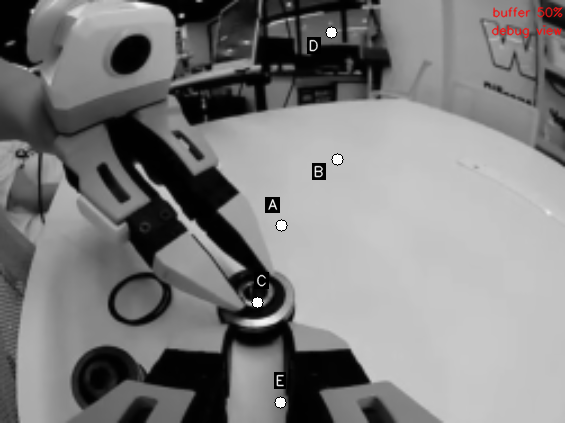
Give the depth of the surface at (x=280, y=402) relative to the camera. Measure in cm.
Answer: 9.5 centimeters.
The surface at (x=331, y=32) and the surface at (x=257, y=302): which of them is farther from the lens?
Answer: The surface at (x=331, y=32).
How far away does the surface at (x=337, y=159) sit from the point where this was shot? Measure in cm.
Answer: 33.2 centimeters.
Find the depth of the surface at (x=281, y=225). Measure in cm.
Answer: 21.1 centimeters.
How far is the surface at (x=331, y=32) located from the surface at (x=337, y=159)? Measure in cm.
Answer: 365.4 centimeters.
